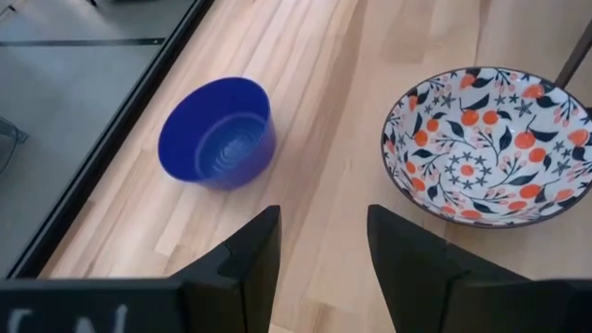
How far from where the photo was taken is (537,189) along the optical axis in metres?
0.192

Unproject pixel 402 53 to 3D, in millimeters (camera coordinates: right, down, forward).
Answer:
(112, -118, 317)

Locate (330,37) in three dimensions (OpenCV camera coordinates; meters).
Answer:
(0.042, -0.154, 0.363)

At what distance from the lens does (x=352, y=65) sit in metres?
0.331

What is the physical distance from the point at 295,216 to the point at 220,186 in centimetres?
7.6

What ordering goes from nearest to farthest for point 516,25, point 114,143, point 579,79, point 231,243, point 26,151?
point 231,243 → point 579,79 → point 516,25 → point 114,143 → point 26,151

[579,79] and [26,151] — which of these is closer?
[579,79]

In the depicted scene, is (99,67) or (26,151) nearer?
(26,151)

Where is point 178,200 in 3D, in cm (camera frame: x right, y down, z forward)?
(-12.3, 3.6, 31.6)

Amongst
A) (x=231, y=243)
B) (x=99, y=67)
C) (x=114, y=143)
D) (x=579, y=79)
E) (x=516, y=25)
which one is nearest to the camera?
(x=231, y=243)

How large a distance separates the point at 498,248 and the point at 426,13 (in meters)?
0.261

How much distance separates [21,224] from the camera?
1.753 m

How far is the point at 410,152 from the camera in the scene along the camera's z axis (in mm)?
234

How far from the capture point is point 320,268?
237mm

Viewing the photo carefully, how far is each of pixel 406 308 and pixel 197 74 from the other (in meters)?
0.407

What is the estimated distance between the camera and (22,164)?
2.041m

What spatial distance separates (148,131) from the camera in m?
0.387

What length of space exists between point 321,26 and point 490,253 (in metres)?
0.310

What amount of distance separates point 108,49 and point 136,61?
44.7 centimetres

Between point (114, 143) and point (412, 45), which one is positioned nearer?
point (412, 45)

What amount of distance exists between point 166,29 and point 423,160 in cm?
259.1

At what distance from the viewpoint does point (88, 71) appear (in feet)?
7.841

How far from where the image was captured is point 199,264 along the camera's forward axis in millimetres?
66
